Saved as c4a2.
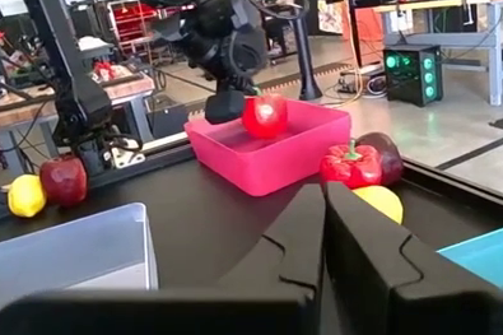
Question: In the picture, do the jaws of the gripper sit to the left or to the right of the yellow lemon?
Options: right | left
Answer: left

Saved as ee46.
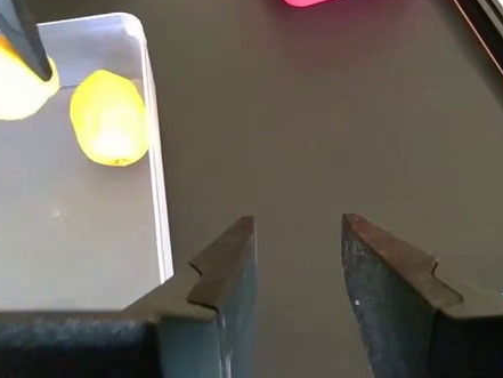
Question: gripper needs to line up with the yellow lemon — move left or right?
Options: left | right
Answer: left

